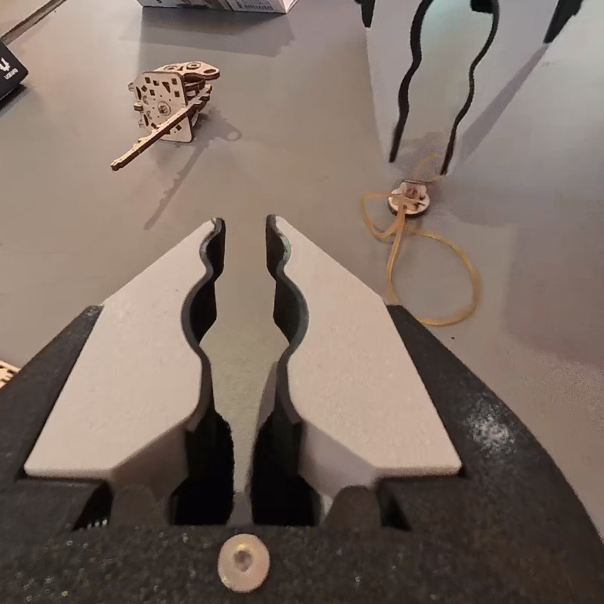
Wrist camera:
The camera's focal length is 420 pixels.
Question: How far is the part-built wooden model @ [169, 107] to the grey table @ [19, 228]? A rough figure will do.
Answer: ~12 cm

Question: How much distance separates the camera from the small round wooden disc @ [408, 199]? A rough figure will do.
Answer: ~23 cm

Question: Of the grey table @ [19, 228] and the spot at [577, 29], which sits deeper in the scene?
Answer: the spot at [577, 29]

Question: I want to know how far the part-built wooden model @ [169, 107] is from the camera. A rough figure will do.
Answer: ~26 cm

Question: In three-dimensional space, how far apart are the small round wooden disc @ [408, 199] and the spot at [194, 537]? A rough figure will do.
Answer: ~21 cm

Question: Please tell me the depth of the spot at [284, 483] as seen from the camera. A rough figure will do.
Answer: ~16 cm

